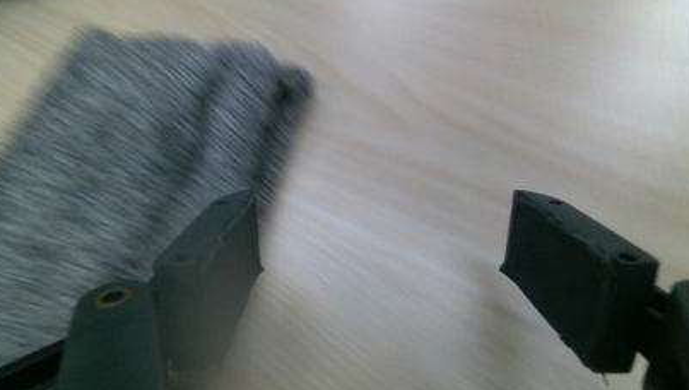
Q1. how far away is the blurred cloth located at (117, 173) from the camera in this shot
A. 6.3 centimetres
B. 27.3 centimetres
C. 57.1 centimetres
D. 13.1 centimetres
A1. D. 13.1 centimetres

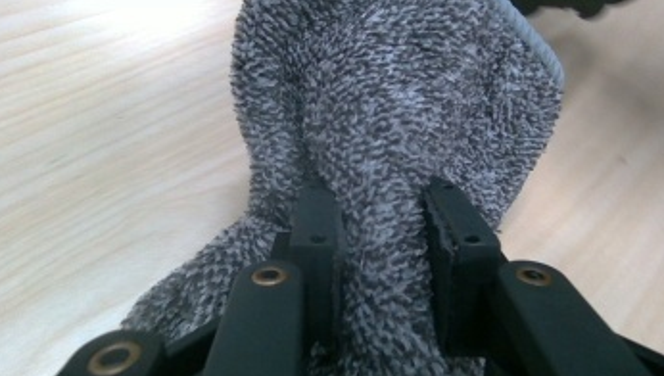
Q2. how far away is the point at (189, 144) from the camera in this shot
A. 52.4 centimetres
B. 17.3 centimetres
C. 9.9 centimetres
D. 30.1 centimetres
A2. B. 17.3 centimetres

